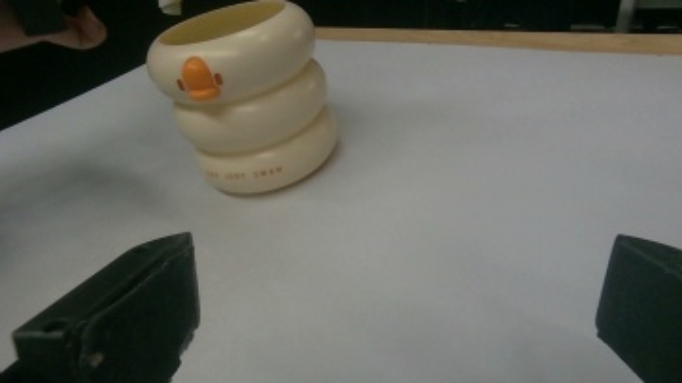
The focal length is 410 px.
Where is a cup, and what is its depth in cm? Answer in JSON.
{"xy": [237, 70], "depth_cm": 21.5}
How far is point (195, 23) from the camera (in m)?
0.27
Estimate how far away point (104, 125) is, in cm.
43.2
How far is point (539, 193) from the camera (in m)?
0.23
